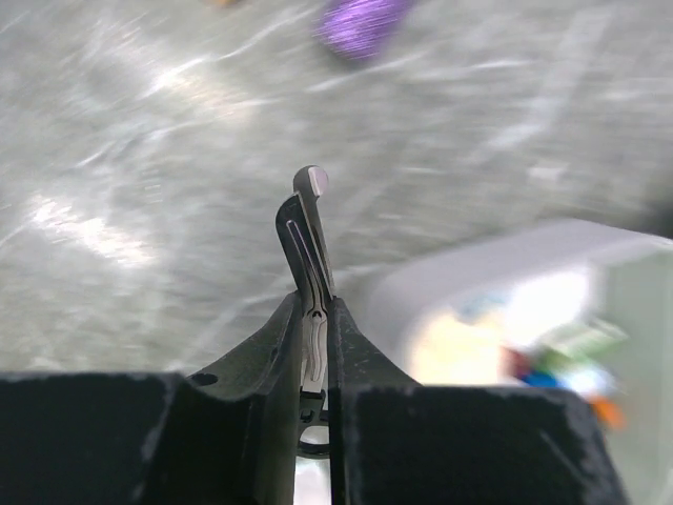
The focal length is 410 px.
Q: How far off is the spot at pixel (515, 259) from whoever took this picture? No need to be exact.
A: 0.28 m
Q: Is the gap between the camera and the spot at pixel (252, 329) smaller than 0.7 m? Reply YES or NO.
A: YES
Q: Identify whichever of the spot at pixel (600, 118) and the spot at pixel (184, 57) lies farther from the camera.
A: The spot at pixel (600, 118)
Q: Which is farther away in this picture, the spot at pixel (180, 328) or the spot at pixel (287, 378)?
A: The spot at pixel (180, 328)
